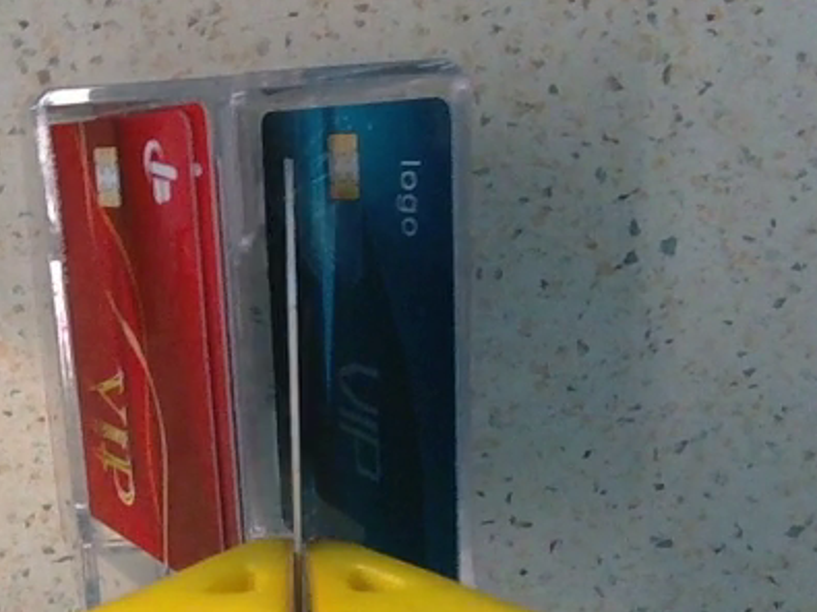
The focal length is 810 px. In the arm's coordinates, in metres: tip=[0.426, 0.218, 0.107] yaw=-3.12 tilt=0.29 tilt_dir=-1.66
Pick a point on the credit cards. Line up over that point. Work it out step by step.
Credit cards: pixel (178, 323)
Going straight down, the gripper lands at: (291, 446)
Offset right in the image ≈ -0.019 m
Offset up in the image ≈ 0.018 m
Image right, in the arm's axes = (cos(yaw), sin(yaw)) = (cos(-3.12), sin(-3.12)) = (-1.000, -0.022)
Image up, in the arm's axes = (-sin(yaw), cos(yaw)) = (0.022, -1.000)
Move = offset right × image right + offset up × image up = -0.019 × (-1.000, -0.022) + 0.018 × (0.022, -1.000) = (0.019, -0.018) m
New position = tip + move = (0.426, 0.218) + (0.019, -0.018) = (0.445, 0.200) m
Distance to move = √(0.019² + (-0.018)²) = 0.026 m
Already lined up (within 0.02 m)? 0.026 ≥ 0.02, so no
